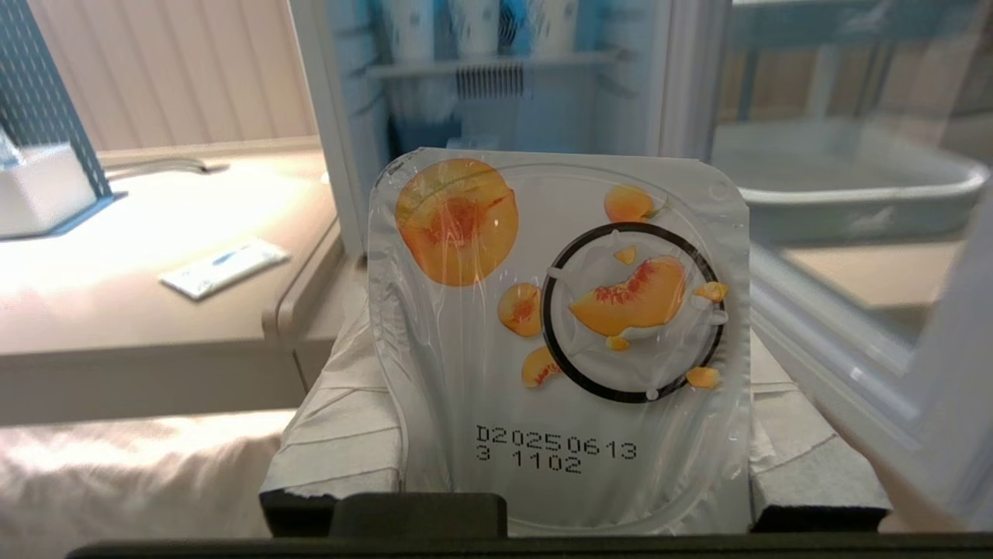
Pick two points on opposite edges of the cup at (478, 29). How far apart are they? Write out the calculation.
True size ≈ 5.6 cm
Edge pixels: (453, 29), (498, 29)
Size in the image = 498 − 453 = 45 px
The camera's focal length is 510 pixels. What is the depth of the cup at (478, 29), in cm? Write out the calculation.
Depth = focal length × true size / size in the image = 510 × 5.6 / 45 = 63.5 cm
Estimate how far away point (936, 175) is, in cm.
64.9
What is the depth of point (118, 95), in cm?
103.0
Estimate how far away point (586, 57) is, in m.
0.59
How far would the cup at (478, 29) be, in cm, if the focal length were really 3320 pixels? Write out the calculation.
Depth = focal length × true size / size in the image = 3320 × 5.6 / 45 = 413.2 cm
